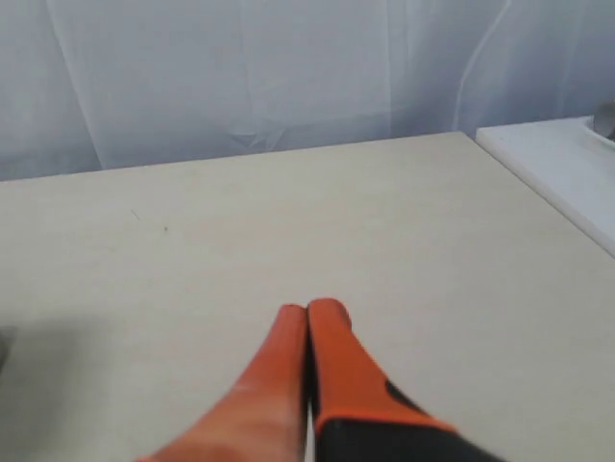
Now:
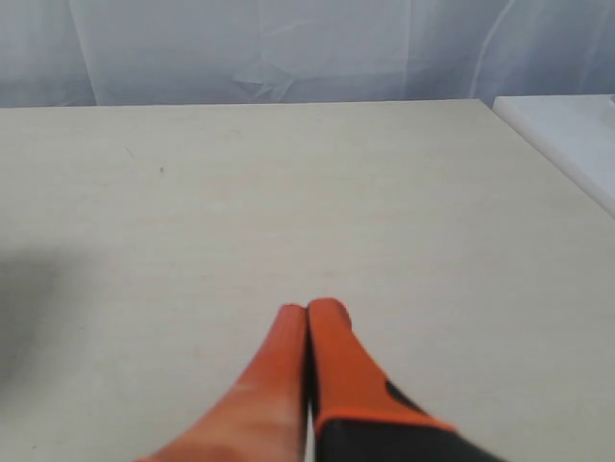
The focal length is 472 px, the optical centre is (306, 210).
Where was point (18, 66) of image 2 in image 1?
[27, 140]
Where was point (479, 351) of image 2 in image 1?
[472, 384]
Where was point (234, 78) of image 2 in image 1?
[229, 131]
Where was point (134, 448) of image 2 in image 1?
out of view
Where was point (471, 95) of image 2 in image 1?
[454, 127]
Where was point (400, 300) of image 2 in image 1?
[396, 339]
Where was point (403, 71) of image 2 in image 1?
[387, 111]
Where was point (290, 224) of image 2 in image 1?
[289, 272]
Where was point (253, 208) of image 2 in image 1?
[253, 259]
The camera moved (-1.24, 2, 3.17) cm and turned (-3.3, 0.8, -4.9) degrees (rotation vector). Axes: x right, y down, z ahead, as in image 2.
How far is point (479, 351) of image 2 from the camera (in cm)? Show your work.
Match in image 1: (472, 384)
Lens distortion: small
With the camera's turn undone = (472, 384) rotated by (3.3, -0.8, 4.9) degrees = (448, 366)
Shift in x = 448 - 479 = -31 px
Pixels from centre = 448 - 306 = 142 px
Depth = (focal length * move right - pixels from centre * move ahead) / shift = (472 * (-1.24) - 142 * 3.17) / (-31) = (-585.28 - 450.14) / (-31) = -1035.42 / (-31) = 33.4 cm
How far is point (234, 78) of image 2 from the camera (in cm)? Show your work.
Match in image 1: (229, 131)
Lens distortion: small
With the camera's turn undone = (229, 131) rotated by (3.3, -0.8, 4.9) degrees = (230, 96)
Shift in y = 96 - 78 = 18 px
Pixels from centre = 96 - 210 = -114 px
Depth = (focal length * move down - pixels from centre * move ahead) / shift = (472 * 2 - (-114) * 3.17) / 18 = (944 - (-361.38)) / 18 = 1305.38 / 18 = 72.5 cm
